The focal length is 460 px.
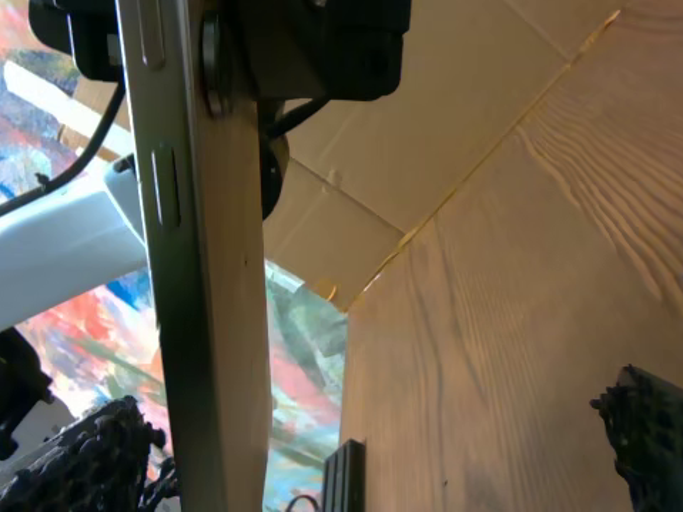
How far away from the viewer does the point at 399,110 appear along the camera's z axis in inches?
29.62

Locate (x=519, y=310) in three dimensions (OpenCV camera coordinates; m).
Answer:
(0.187, 0.057, 0.477)

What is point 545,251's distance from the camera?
492mm

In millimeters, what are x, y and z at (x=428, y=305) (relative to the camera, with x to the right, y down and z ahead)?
(125, 71, 659)

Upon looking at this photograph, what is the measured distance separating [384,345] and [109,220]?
1.761 ft

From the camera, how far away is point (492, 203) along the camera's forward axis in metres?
0.656

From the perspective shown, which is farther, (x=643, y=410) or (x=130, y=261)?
(x=130, y=261)

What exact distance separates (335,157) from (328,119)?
68 millimetres

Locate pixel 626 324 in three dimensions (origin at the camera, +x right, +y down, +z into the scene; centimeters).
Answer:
(22.6, 5.4, 35.5)

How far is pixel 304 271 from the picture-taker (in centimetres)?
92.0

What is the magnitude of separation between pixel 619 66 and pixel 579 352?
1.295 feet

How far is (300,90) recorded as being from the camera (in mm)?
127

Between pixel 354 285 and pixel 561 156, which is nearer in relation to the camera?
pixel 561 156

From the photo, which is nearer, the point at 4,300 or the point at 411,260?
the point at 4,300

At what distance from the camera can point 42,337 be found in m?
1.059

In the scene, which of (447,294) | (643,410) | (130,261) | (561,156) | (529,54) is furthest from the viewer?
(529,54)

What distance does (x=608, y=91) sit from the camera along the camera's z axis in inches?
21.73

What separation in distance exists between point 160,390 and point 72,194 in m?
1.018

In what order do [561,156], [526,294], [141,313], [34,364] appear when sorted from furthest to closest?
[141,313], [561,156], [526,294], [34,364]

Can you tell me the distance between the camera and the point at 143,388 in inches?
44.51

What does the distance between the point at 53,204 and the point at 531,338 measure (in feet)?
1.314

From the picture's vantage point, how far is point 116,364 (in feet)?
3.587

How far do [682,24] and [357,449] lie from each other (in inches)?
24.86
